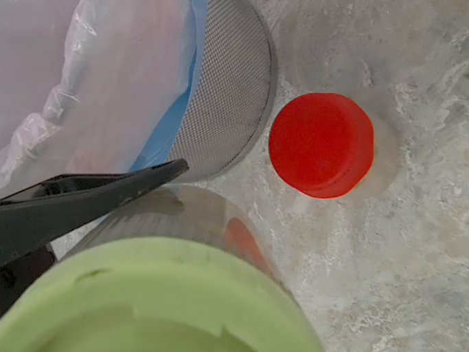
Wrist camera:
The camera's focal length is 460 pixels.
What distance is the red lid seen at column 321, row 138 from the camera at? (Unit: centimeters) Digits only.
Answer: 32.5
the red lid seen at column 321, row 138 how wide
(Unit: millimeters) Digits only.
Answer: 72
